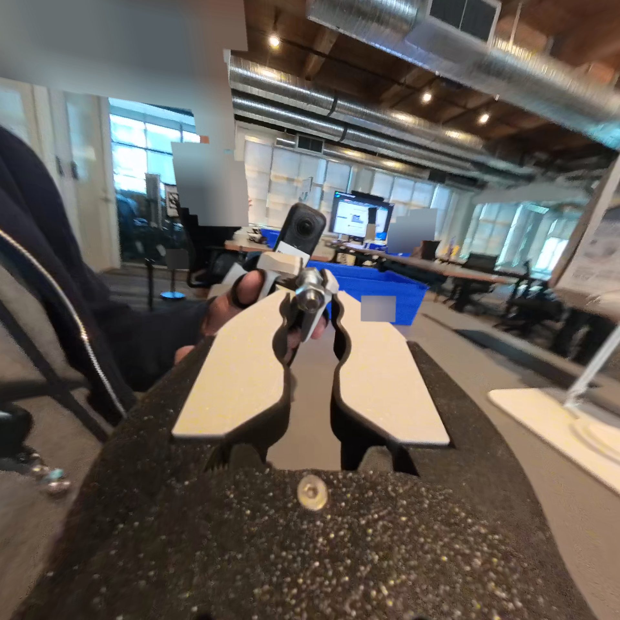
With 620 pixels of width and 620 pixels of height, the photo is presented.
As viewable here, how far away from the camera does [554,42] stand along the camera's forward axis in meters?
2.972

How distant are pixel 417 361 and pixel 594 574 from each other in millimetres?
238

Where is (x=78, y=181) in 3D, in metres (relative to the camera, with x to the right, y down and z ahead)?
(-2.441, -1.351, 2.745)

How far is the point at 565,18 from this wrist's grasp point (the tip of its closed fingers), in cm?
470.9

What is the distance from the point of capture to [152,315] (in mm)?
338

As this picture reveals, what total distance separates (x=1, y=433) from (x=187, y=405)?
0.521 feet

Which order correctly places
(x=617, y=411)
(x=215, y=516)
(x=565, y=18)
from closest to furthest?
(x=215, y=516)
(x=617, y=411)
(x=565, y=18)

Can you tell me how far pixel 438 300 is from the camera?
4949mm

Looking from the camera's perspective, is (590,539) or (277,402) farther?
(590,539)

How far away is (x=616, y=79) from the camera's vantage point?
3.194 m

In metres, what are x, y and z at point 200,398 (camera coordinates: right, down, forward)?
(-0.030, 0.024, 0.071)

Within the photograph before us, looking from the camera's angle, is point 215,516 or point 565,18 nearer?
point 215,516

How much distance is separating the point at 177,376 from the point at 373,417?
58 millimetres

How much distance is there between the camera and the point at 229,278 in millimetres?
1742

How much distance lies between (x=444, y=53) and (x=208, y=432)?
11.277ft

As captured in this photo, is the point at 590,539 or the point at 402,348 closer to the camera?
the point at 402,348

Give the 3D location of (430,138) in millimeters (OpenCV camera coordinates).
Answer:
(2217, -3140, 4769)

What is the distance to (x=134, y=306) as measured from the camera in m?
2.452

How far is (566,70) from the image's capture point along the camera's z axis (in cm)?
258.5

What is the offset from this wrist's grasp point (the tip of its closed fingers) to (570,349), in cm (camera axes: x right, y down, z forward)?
(295.1, 46.1, 280.8)

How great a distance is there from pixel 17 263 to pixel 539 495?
0.460 m

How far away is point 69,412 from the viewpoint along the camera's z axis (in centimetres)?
19.9

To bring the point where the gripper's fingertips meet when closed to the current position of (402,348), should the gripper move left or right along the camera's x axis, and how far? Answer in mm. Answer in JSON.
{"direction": "right", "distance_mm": 32}

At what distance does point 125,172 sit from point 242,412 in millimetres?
5141

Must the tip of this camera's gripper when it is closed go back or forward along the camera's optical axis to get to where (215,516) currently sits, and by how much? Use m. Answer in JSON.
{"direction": "back", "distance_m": 0.098}

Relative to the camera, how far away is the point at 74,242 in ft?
1.013

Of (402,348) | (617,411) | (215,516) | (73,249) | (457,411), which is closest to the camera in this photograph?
(215,516)
